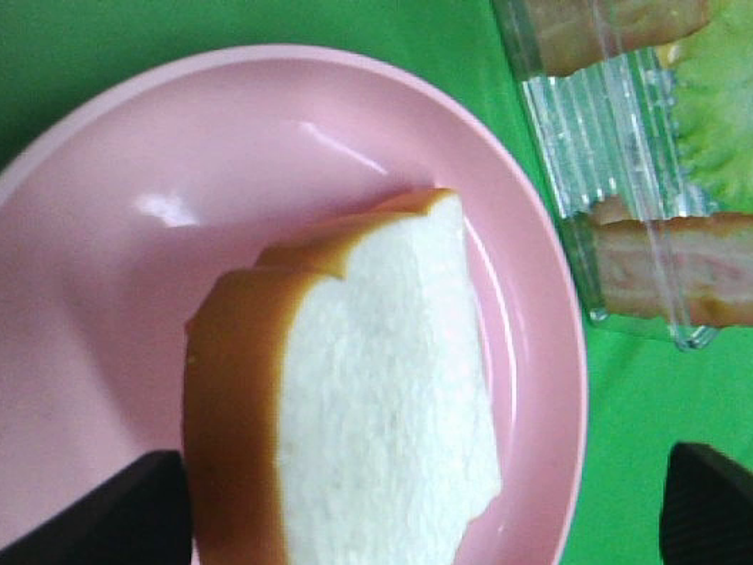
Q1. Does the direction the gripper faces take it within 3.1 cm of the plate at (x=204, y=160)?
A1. no

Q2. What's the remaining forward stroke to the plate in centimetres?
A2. 8.6

